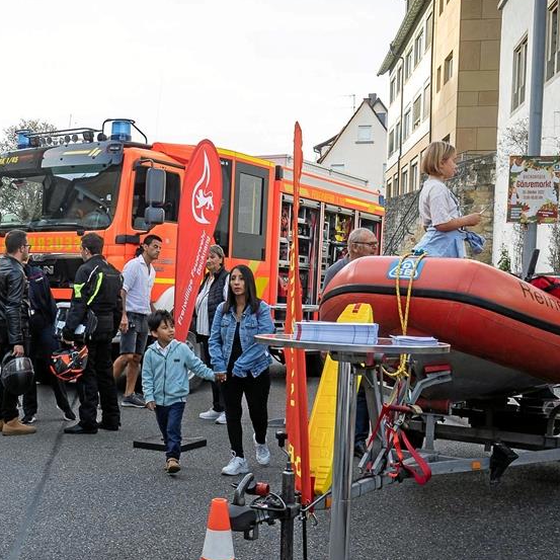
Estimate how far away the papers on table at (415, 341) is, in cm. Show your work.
Edges: (391, 340), (439, 343)
Physical span ~ 16.6 cm
Span in pixels = sqrt((439 - 391)**2 + (343 - 340)**2) = 48 px
Focal length ~ 870 px
Depth = focal length * physical span / span in pixels = 870 * 16.6 / 48 = 300.9 cm
